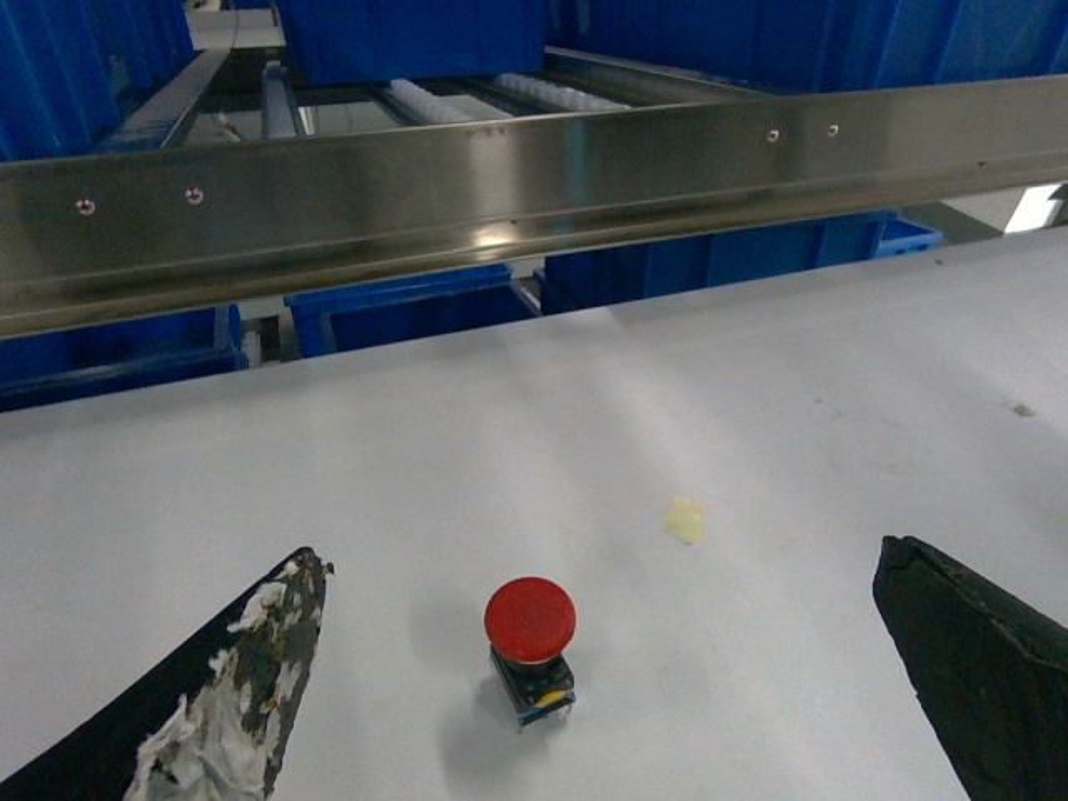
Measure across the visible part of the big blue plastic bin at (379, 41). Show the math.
True span ≈ 31.5 cm
Endpoints: (287, 41), (544, 41)
Span in pixels = 544 − 287 = 257 px
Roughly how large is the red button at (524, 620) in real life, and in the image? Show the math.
True span ≈ 3.7 cm
Endpoints: (484, 620), (574, 620)
Span in pixels = 574 − 484 = 90 px
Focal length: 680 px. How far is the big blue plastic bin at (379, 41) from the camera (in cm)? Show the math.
Distance = focal length × true span / span in pixels = 680 × 31.5 / 257 = 83.3 cm
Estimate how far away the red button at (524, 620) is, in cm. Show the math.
Distance = focal length × true span / span in pixels = 680 × 3.7 / 90 = 28.0 cm
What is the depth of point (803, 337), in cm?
57.0
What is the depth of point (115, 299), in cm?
40.9
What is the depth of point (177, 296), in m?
0.422
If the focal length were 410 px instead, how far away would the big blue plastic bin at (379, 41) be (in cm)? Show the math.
Distance = focal length × true span / span in pixels = 410 × 31.5 / 257 = 50.3 cm
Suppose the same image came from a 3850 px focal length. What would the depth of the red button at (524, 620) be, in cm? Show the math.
Distance = focal length × true span / span in pixels = 3850 × 3.7 / 90 = 158.3 cm
